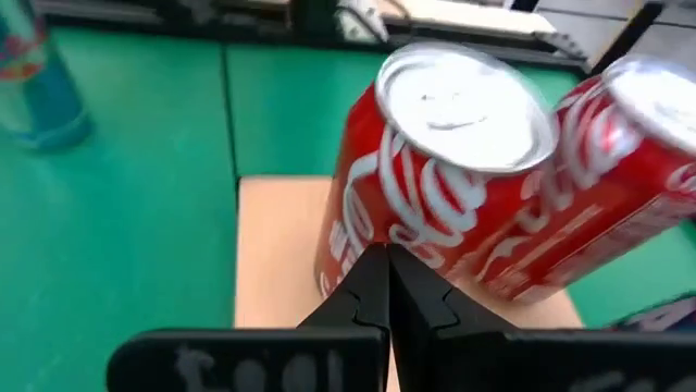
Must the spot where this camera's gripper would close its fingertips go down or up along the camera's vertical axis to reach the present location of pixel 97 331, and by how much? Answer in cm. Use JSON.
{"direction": "down", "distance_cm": 5.5}

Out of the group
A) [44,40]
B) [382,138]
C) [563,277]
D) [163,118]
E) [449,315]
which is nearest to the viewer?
[449,315]

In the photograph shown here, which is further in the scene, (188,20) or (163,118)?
(188,20)

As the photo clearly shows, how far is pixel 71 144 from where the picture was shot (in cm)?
26.0

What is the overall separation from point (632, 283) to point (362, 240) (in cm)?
27.9

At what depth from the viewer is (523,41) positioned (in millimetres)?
487

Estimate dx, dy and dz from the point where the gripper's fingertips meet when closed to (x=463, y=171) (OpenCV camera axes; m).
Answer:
(0.022, -0.026, -0.006)

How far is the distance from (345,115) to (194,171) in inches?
5.76

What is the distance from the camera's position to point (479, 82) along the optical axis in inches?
4.97

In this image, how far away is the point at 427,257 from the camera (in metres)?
0.125

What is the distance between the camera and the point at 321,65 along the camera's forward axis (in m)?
0.380

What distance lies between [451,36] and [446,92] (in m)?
0.390

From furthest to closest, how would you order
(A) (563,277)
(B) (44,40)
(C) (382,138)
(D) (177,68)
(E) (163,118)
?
(D) (177,68)
(E) (163,118)
(B) (44,40)
(A) (563,277)
(C) (382,138)

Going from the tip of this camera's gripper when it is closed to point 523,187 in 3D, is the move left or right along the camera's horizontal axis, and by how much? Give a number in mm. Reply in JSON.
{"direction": "right", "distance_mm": 42}

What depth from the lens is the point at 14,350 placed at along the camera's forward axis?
182mm

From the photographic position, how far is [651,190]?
0.388 feet

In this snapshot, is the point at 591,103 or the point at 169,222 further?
the point at 169,222

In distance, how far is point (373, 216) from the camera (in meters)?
0.123

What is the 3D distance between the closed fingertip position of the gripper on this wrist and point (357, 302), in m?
0.042

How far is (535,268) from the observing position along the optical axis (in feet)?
0.550

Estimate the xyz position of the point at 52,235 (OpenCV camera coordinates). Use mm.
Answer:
(-189, 23, 221)

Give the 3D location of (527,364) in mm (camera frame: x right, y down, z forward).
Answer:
(17, 16, 35)

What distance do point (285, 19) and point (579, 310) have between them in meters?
0.400

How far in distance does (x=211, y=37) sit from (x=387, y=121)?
0.335 m

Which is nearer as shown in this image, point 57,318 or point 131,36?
point 57,318

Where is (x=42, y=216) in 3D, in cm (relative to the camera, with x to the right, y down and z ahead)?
(-20.1, 1.1, 22.7)

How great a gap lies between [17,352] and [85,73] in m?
0.236
